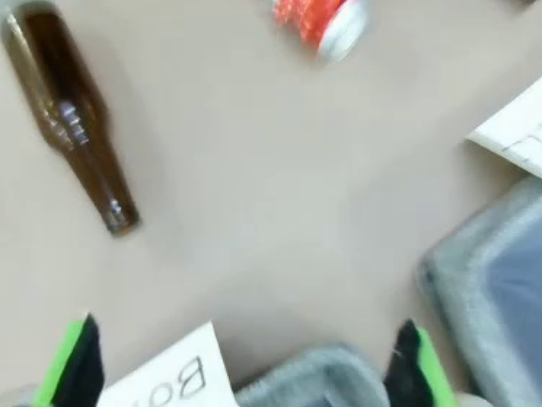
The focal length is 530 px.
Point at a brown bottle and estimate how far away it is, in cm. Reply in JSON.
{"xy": [63, 95], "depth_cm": 36.9}
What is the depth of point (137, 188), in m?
0.403
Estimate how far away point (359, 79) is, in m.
0.385
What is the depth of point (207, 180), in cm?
39.5
